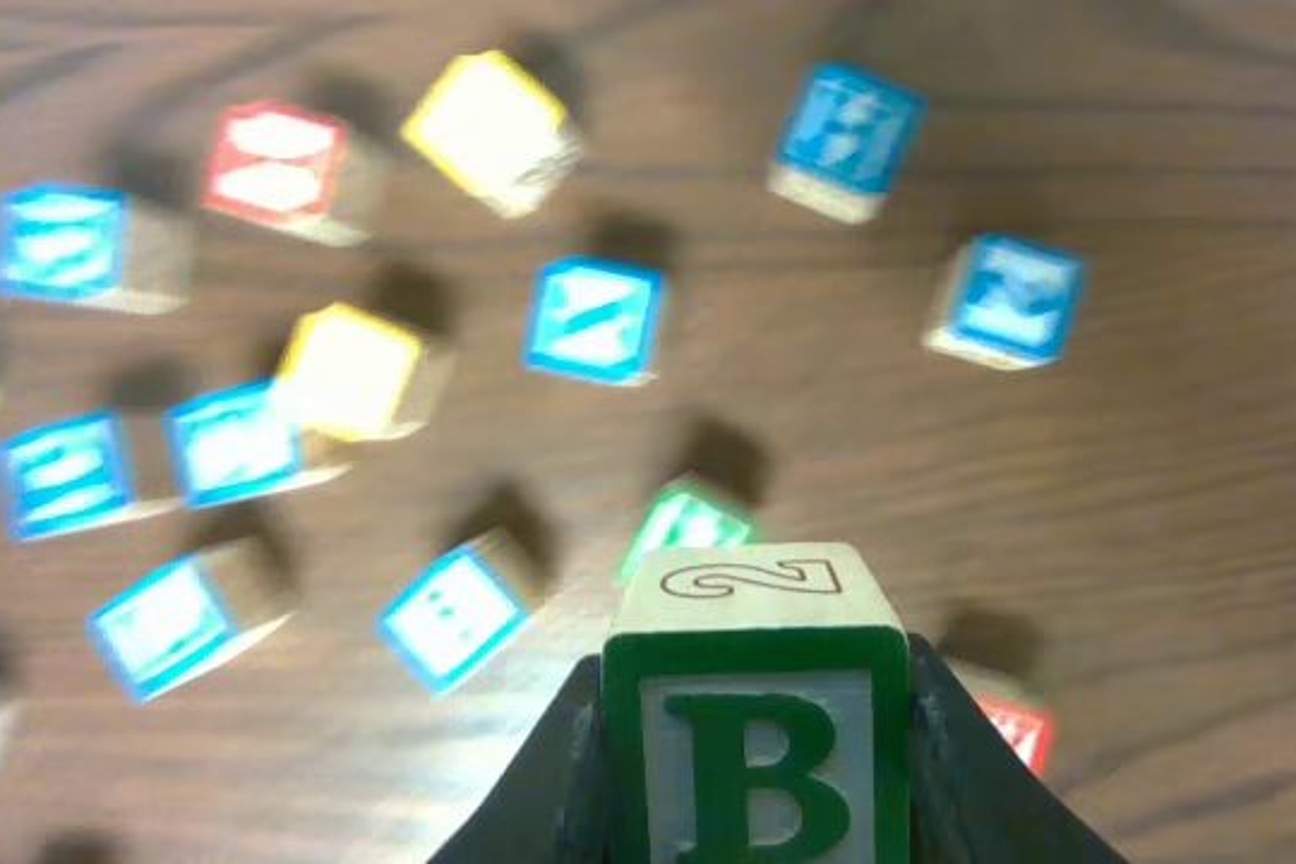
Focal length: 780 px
1. If this photo were flipped top to bottom, would the yellow cube located at (366, 370) appear to the right or left of the blue-faced cube located at (596, 315)?
Left.
2. If the picture were reflected across its vertical centre line, is the blue-faced cube located at (596, 315) then to the left or right of the yellow cube located at (366, 370)?
Left.
3. Which way should the camera turn, right or left, for the airplane-sided cube located at (94, 250) to leave the frame before whatever is at the centre of the current view does?
Right.
